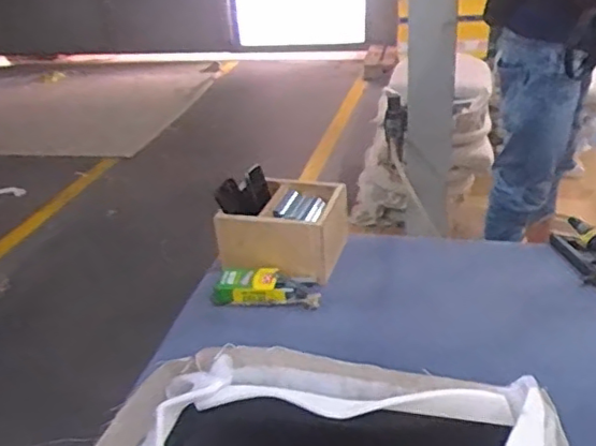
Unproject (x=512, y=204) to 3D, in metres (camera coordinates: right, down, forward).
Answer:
(0.547, -0.048, 1.621)

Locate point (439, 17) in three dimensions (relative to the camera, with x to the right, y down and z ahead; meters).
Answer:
(0.361, -0.523, 1.619)

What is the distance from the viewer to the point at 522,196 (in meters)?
1.607

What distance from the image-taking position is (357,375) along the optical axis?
0.898m

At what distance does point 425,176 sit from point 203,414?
1290 mm

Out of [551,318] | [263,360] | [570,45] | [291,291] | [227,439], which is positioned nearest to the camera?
[227,439]

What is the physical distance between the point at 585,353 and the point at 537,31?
81.3 cm

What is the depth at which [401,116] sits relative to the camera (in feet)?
5.909

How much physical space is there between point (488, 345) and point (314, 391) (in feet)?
1.003

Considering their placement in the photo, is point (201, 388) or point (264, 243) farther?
point (264, 243)

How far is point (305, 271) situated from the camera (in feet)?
3.999

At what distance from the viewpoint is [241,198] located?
4.175 feet

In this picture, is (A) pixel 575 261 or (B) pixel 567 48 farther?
(B) pixel 567 48

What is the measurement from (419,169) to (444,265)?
75.8 centimetres

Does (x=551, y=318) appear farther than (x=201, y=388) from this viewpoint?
Yes

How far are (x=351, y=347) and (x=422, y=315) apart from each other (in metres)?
0.144

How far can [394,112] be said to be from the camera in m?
1.792

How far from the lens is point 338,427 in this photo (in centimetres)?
83.5

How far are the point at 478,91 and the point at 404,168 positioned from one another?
102.2 centimetres

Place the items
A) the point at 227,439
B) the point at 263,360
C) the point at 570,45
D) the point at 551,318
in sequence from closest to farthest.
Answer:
the point at 227,439
the point at 263,360
the point at 551,318
the point at 570,45

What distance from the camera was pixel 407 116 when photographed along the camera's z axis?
1.801 m

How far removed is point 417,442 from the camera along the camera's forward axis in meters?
0.792

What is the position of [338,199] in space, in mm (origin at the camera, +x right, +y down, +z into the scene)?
(81, -46, 1264)
